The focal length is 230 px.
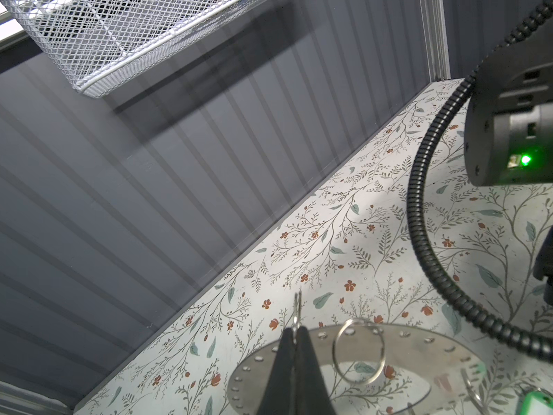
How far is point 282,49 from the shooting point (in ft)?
1.565

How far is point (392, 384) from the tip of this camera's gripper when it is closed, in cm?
21.0

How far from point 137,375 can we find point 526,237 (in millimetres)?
616

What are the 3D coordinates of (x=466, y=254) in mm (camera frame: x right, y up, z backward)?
(240, -55, -275)

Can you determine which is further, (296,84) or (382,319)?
(296,84)

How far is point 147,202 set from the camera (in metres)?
0.450

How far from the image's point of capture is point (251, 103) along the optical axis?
0.479 m

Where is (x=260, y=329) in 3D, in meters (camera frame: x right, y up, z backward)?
(-0.024, -0.175, -0.362)

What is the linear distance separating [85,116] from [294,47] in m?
0.391

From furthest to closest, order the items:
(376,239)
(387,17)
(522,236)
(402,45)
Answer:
(402,45)
(387,17)
(376,239)
(522,236)

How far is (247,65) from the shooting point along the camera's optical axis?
1.497ft

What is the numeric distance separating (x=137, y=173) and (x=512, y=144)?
0.485 meters

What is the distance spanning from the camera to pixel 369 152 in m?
0.554

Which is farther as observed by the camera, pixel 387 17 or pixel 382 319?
pixel 387 17

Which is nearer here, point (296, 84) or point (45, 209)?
point (45, 209)

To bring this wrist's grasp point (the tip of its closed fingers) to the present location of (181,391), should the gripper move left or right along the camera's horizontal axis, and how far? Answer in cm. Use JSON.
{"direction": "left", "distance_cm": 14.6}

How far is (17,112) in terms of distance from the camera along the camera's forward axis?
1.148 ft

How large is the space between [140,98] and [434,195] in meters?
0.506

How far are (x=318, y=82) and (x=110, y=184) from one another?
1.503 ft

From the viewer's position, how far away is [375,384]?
0.773ft

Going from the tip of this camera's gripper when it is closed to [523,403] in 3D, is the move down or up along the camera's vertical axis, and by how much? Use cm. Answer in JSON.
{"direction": "down", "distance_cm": 9.6}

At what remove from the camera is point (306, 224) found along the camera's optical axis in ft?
1.587

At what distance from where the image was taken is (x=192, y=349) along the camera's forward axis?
0.406 m

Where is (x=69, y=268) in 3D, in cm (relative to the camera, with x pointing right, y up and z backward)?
(-35.2, -9.7, -42.6)

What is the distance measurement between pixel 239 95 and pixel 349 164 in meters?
0.289

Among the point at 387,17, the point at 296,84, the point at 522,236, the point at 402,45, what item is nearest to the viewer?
the point at 522,236

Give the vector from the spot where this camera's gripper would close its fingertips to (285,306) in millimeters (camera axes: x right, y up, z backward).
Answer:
(9, -95, -271)
